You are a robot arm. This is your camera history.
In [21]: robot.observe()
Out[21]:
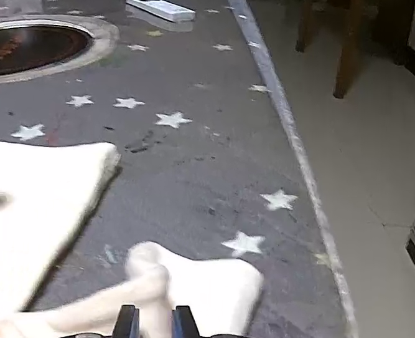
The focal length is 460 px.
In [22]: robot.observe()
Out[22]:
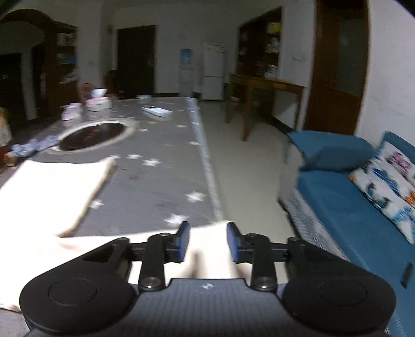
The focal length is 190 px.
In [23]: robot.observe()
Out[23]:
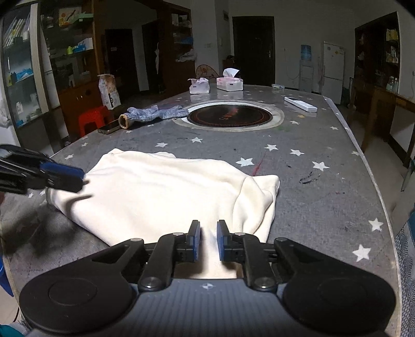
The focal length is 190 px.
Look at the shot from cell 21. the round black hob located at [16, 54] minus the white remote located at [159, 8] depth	-0.163 m.
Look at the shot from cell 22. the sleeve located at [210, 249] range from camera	0.193 m.
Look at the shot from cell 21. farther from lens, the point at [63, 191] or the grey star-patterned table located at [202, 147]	The grey star-patterned table located at [202, 147].
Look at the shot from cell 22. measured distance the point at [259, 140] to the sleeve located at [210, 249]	2.294 m.
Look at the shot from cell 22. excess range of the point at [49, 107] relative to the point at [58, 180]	2.385 m.
